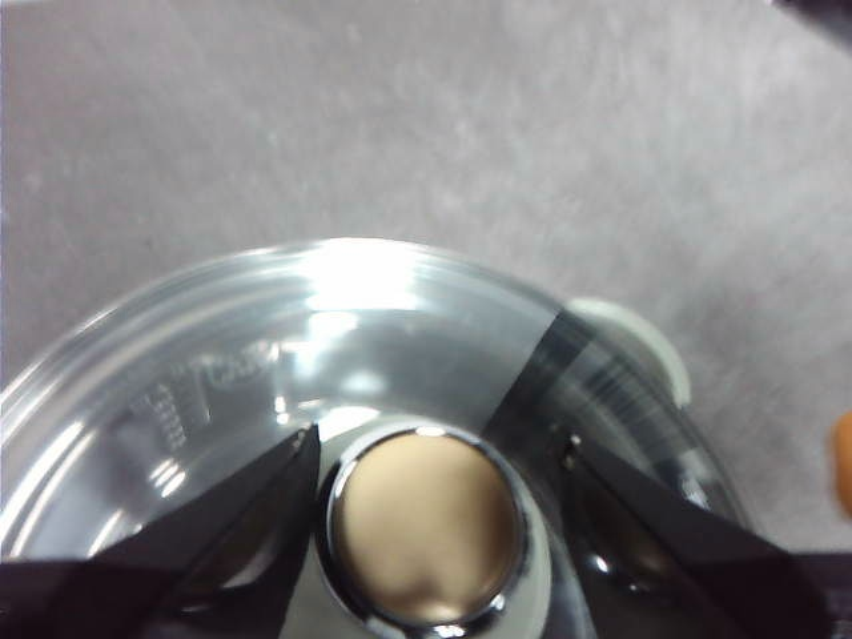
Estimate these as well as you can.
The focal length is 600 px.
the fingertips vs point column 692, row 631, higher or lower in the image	Higher.
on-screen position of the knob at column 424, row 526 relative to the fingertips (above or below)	Below.
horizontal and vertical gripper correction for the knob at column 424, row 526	Left: 0.2 cm and down: 1.1 cm.
